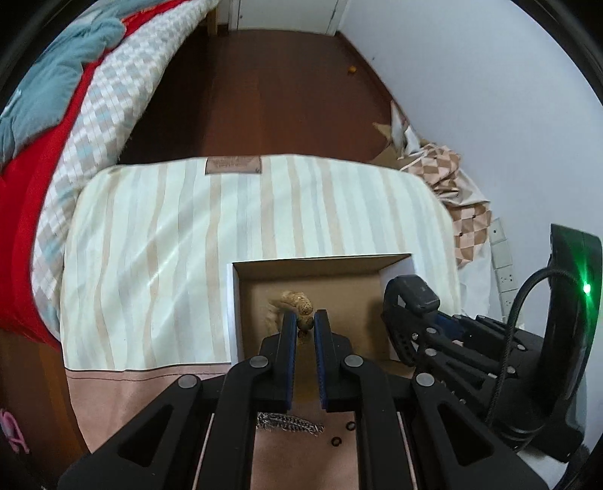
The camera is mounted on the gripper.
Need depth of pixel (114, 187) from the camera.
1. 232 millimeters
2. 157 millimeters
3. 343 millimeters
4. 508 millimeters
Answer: 1.
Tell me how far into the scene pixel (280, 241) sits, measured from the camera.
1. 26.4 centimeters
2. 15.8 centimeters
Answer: 1.
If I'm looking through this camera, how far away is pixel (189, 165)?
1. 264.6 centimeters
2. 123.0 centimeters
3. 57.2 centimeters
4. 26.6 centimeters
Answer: 4.
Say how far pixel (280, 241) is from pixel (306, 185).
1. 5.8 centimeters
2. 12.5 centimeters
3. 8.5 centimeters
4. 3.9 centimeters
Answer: 3.
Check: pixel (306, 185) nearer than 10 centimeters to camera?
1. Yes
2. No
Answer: 2.
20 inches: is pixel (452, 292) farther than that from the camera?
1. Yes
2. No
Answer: 2.
